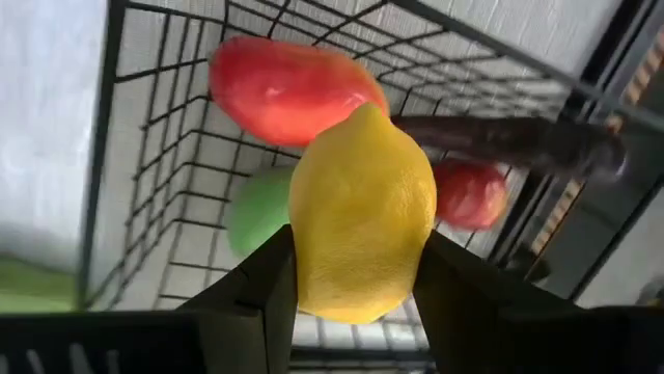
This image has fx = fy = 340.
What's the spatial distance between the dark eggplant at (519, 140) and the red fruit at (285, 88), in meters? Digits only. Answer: 0.147
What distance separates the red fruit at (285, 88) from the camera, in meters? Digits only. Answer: 0.187
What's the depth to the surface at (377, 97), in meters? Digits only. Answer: 0.208
